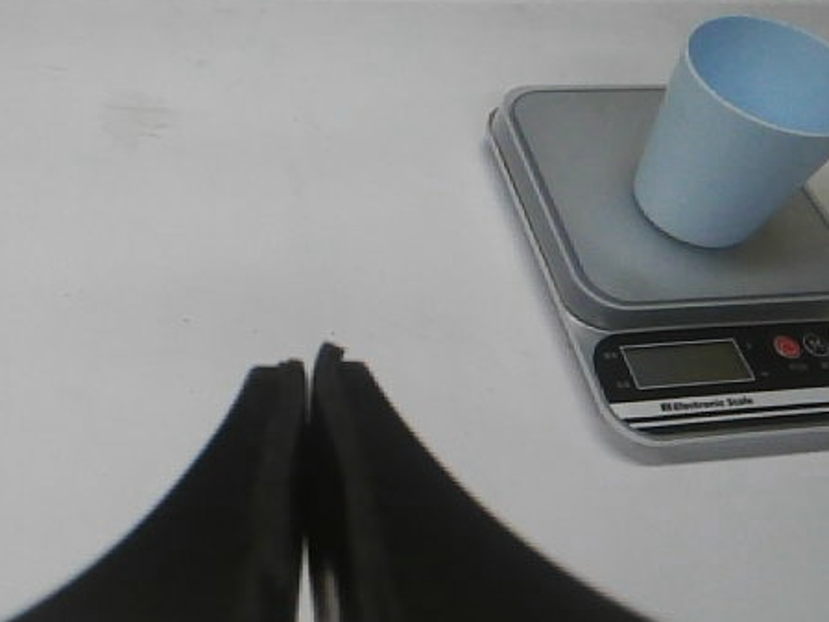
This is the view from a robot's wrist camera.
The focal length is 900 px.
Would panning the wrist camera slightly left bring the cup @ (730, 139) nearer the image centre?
No
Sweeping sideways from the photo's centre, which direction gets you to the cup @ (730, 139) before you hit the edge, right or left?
Right
